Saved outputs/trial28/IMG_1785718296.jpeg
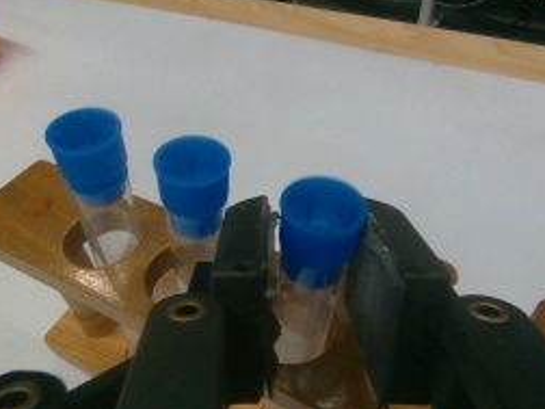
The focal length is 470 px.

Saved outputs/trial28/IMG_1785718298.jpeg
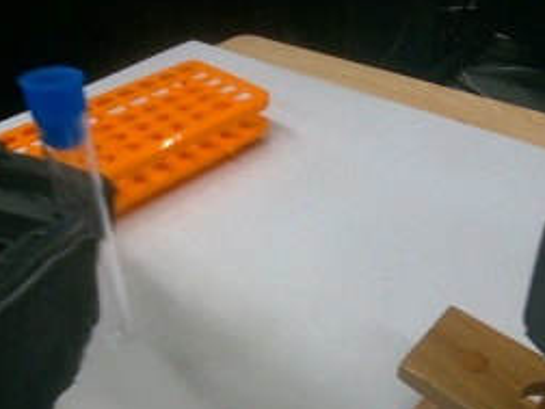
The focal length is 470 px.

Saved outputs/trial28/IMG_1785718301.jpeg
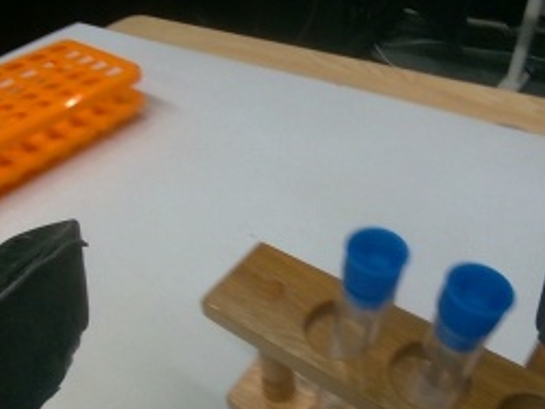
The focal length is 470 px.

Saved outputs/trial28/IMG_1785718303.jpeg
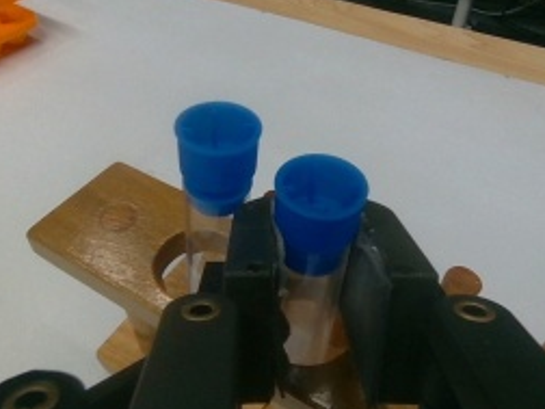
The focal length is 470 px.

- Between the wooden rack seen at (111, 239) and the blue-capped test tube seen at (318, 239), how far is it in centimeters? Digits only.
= 6.5
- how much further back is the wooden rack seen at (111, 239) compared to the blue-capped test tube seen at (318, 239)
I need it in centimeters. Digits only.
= 4.2
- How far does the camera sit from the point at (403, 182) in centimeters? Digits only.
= 25.9
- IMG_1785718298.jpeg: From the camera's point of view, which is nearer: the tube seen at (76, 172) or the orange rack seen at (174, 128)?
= tube
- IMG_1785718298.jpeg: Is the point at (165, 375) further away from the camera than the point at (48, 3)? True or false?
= false
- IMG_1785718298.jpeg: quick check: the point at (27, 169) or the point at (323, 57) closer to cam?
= point at (27, 169)
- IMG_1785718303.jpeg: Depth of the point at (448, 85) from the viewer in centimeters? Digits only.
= 32.6
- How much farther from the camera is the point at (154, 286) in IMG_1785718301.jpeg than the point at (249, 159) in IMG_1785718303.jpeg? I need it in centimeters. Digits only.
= 20.1
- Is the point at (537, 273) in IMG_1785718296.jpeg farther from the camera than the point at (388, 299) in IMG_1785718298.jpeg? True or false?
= false
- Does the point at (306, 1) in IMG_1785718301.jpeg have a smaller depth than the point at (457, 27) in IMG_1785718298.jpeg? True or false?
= true
